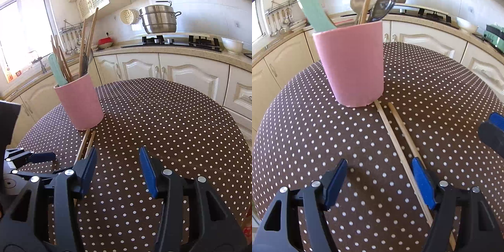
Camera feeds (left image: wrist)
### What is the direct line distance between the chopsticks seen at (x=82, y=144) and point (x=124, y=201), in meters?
0.129 meters

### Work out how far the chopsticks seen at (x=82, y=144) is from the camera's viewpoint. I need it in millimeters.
212 millimeters

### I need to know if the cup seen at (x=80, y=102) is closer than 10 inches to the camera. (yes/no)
yes

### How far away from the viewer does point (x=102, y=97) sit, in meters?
0.359 meters

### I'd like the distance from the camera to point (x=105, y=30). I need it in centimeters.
143.3 centimeters

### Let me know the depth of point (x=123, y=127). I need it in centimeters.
23.6 centimeters

